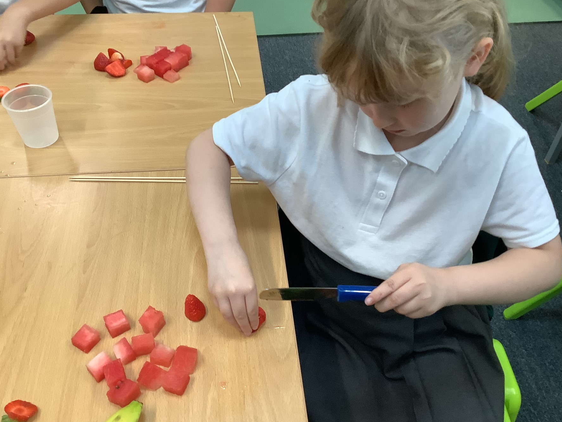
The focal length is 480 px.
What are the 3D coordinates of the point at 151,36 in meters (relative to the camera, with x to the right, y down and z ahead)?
(-0.34, -0.46, 1.27)

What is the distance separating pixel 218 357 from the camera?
66 cm

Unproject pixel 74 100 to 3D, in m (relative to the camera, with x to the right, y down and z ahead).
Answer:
(-0.46, -0.25, 1.08)

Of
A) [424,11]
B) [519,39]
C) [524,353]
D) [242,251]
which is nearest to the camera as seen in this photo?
[424,11]

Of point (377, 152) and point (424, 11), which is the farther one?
point (377, 152)

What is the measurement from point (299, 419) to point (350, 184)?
1.27 ft

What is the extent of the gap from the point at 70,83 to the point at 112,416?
813 mm

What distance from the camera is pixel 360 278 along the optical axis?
2.87ft

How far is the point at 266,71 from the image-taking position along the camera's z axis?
252 centimetres

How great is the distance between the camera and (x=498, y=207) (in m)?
0.78

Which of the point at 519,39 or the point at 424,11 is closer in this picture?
the point at 424,11

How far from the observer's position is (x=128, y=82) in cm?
113

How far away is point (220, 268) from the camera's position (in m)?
0.71

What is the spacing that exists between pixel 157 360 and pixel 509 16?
689mm

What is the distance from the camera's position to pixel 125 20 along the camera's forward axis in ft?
4.32

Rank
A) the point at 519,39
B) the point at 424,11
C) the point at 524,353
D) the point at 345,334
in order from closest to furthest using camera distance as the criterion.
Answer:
the point at 424,11 → the point at 345,334 → the point at 524,353 → the point at 519,39

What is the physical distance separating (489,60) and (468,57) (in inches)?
5.3

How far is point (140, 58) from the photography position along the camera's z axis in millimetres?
1181

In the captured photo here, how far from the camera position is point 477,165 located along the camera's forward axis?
0.76 metres

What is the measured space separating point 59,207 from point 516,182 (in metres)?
0.77

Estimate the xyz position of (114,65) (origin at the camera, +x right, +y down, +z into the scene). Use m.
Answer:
(-0.39, -0.34, 1.13)

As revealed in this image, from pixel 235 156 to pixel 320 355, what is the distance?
39 centimetres

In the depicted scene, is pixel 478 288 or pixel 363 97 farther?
pixel 478 288
